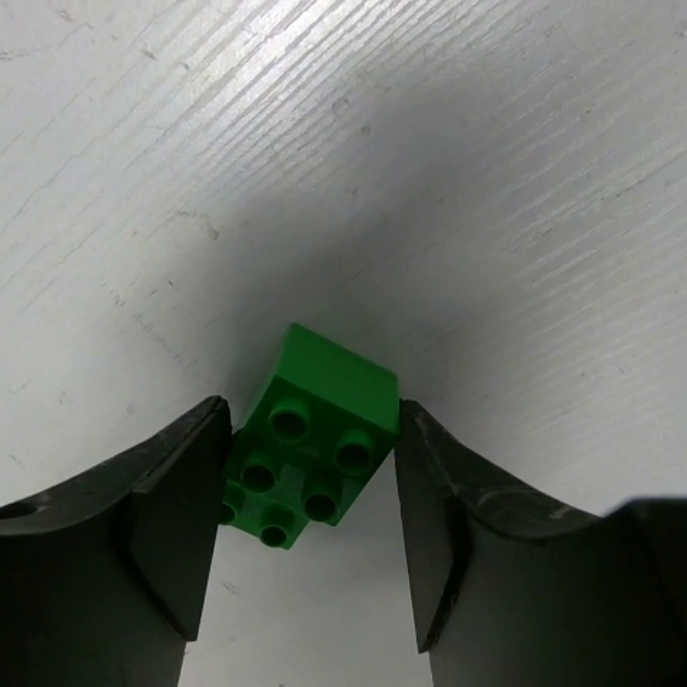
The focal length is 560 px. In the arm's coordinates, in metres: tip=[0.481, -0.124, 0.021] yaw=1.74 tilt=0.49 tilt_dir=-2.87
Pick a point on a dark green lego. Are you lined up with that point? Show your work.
Dark green lego: at (317, 455)
Spot straight below the gripper: (311, 411)
Gap right in the image: about 0.003 m
Gap up in the image: about 0.001 m
Image right, in the arm's axes = (cos(yaw), sin(yaw)) = (cos(1.74), sin(1.74)) = (-0.168, 0.986)
Image up, in the arm's axes = (-sin(yaw), cos(yaw)) = (-0.986, -0.168)
Move = gap right * image right + gap up * image up = 0.003 * (-0.168, 0.986) + 0.001 * (-0.986, -0.168) = (-0.001, 0.003) m
New position = tip + move = (0.481, -0.124) + (-0.001, 0.003) = (0.480, -0.121) m
Length of the move = sqrt((-0.001)^2 + 0.003^2) = 0.003 m
Lined up (within 0.02 m)? 0.003 < 0.02, so yes
